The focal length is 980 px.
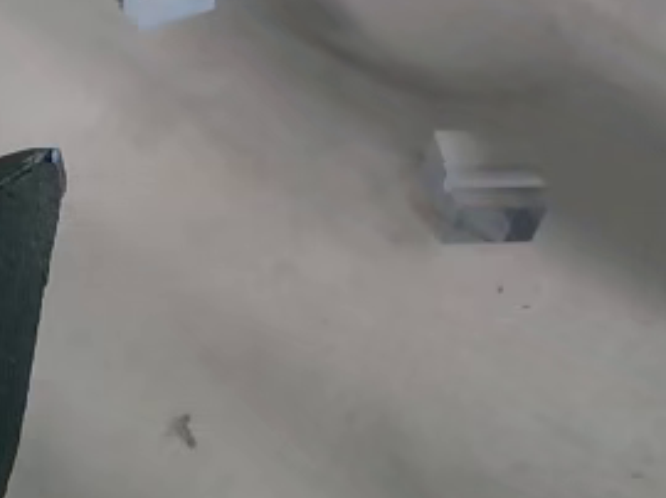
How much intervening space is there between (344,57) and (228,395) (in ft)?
0.429

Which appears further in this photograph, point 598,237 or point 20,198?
point 598,237

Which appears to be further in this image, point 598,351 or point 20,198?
point 598,351

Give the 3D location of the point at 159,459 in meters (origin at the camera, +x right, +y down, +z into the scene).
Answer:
(-0.040, 0.048, 0.232)

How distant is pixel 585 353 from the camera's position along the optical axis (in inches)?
10.65

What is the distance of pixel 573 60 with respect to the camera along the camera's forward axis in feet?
1.119

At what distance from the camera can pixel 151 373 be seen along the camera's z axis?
24.5 centimetres

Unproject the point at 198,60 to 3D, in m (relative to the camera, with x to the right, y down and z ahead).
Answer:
(-0.044, -0.062, 0.313)

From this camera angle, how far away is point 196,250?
0.269 meters

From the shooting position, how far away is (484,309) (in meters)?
0.274

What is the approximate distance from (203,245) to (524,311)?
0.090 meters

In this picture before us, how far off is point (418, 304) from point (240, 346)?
50 mm

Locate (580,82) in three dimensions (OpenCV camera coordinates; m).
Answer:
(0.086, -0.058, 0.335)

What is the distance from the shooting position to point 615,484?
249mm

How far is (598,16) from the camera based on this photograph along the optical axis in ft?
1.176

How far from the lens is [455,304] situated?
0.273 meters

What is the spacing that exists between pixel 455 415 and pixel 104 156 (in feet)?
0.402

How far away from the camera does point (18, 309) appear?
0.285 feet

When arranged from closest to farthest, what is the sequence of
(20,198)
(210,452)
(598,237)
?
(20,198), (210,452), (598,237)

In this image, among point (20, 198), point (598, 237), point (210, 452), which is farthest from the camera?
point (598, 237)

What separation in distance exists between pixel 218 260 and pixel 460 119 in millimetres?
97

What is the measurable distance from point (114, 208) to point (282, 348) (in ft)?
0.206
